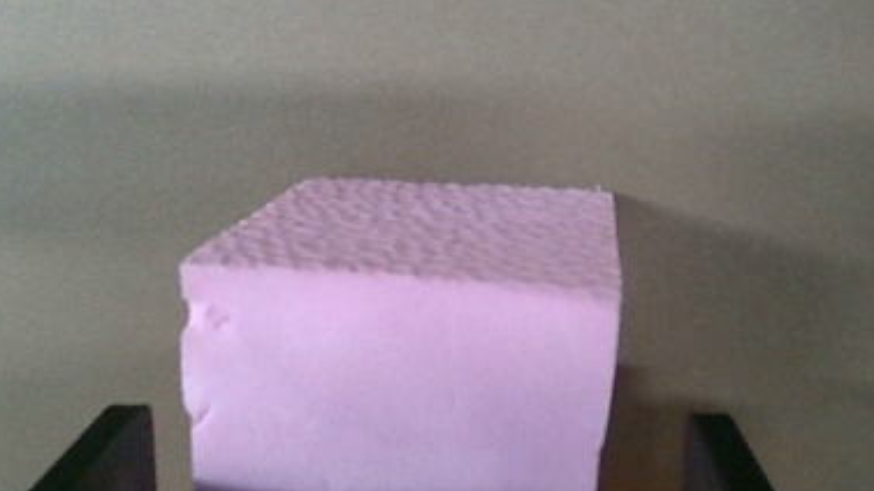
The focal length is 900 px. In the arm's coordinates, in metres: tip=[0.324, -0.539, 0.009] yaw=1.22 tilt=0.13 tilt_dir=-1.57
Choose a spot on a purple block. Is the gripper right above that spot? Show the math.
Purple block: pixel (402, 341)
Going straight down, the gripper lands at: (421, 458)
Error right in the picture ≈ 0.007 m (as if seen from straight overhead; perspective puts the point's pixel left of the landing spot)
Error up in the picture ≈ 0.040 m
Picture right, in the arm's axes = (cos(yaw), sin(yaw)) = (cos(1.22), sin(1.22)) = (0.344, 0.939)
Picture up, in the arm's axes = (-sin(yaw), cos(yaw)) = (-0.939, 0.344)
Move = error right × picture right + error up × picture up = 0.007 × (0.344, 0.939) + 0.040 × (-0.939, 0.344) = (-0.035, 0.020) m
New position = tip + move = (0.324, -0.539) + (-0.035, 0.020) = (0.289, -0.519) m
Length of the move = √((-0.035)² + 0.020²) = 0.040 m
Lined up (within 0.02 m)? 0.040 ≥ 0.02, so no
